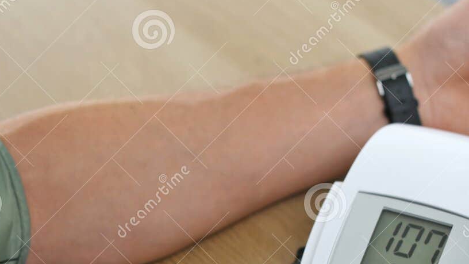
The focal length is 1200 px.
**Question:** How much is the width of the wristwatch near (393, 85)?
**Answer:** 21 mm

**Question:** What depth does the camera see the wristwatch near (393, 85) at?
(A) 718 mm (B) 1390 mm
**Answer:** A

